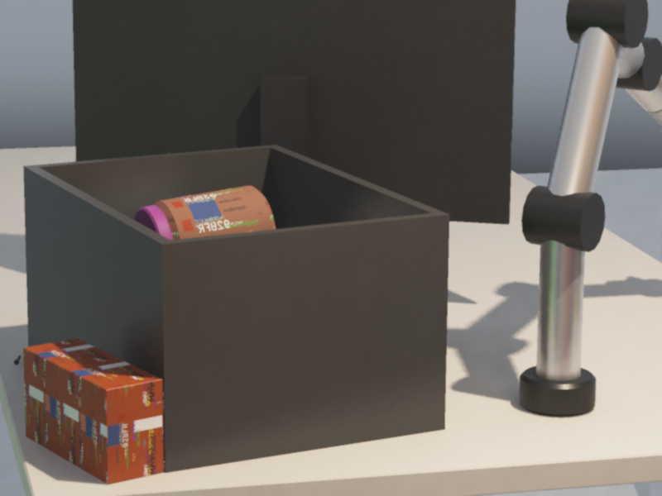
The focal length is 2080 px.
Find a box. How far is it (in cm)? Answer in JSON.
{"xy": [94, 410], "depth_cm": 191.2}
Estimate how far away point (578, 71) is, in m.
2.108
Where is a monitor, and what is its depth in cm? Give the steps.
Position in the image: (309, 88)
Edge pixels: (74, 112), (512, 112)
Size in the image = 512 − 74 = 438 px
Physical size ≈ 53.9 cm
Depth = focal length × physical size ÷ size in the image = 2080 × 53.9 ÷ 438 = 256.0 cm
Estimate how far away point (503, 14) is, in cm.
240.2
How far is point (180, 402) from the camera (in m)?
1.934
